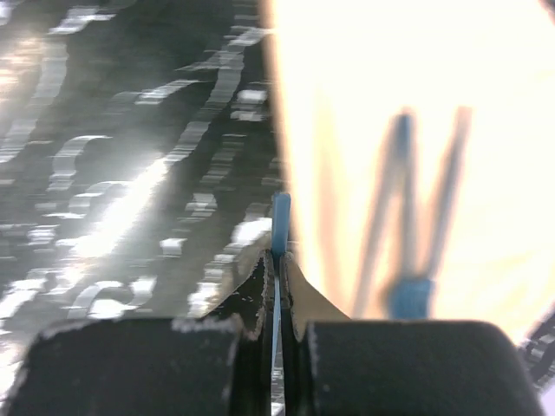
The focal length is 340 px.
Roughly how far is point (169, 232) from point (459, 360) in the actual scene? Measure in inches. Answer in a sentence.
The actual distance between point (169, 232) and point (459, 360) is close to 8 inches.

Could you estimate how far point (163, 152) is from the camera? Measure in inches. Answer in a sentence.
The camera sees point (163, 152) at a depth of 8 inches.

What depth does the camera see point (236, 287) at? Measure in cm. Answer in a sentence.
Looking through the camera, point (236, 287) is about 24 centimetres away.

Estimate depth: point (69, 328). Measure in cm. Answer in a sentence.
The distance from the camera to point (69, 328) is 3 centimetres.

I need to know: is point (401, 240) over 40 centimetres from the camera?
No.

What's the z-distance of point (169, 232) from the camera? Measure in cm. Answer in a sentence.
Point (169, 232) appears at a camera distance of 21 centimetres.

